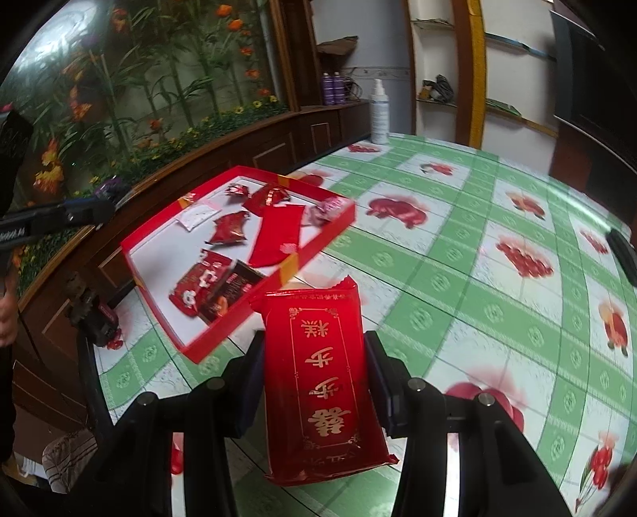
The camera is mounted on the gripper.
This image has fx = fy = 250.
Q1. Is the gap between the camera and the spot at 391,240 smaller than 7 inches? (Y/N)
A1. N

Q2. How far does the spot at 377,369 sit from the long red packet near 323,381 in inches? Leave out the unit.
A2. 1.0

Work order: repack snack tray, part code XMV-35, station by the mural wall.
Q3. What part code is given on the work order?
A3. XMV-35

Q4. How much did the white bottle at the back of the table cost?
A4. The photo doesn't show what the bottle cost, so I can't tell.

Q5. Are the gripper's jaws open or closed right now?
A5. Open, around the packet

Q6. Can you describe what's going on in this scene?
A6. A black gripper is reaching over a table with a green and white checked cloth printed with fruit, with a red packet between its jaws. Behind the packet is a red-edged white tray holding several small wrapped packets, and a white bottle stands farther back. A curved wooden wall with a plant and flower mural runs along the left, with shelves in the background.

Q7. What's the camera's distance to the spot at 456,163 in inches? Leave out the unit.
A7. 17.2

